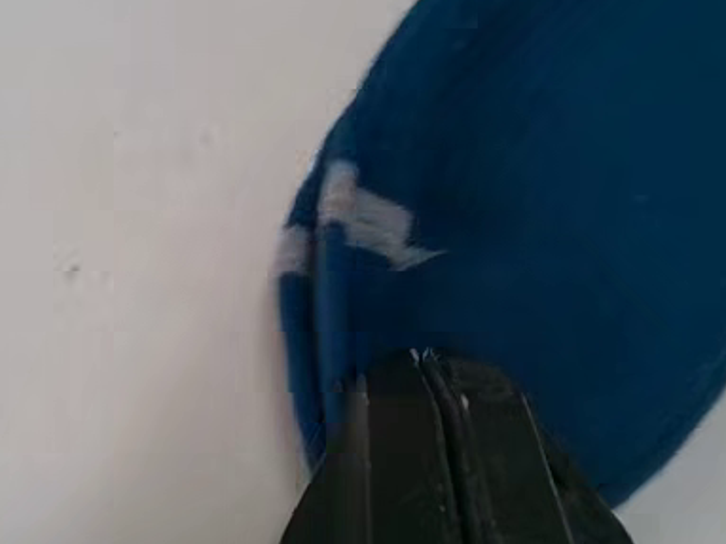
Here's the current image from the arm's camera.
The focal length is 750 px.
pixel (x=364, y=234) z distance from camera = 11.0cm
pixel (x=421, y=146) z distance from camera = 11.9cm
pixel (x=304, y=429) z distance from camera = 9.7cm
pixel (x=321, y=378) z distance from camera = 9.9cm
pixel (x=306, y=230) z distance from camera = 11.2cm
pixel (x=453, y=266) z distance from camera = 10.8cm
